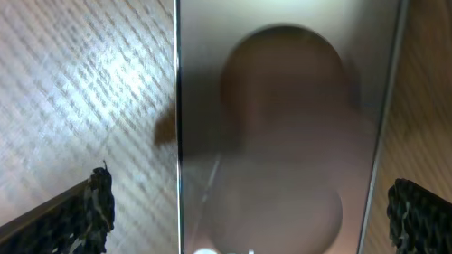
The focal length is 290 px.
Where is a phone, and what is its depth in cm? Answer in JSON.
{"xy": [290, 1], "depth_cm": 10.6}
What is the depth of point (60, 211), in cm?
7.2
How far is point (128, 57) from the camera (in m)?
0.111
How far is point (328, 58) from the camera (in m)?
0.112
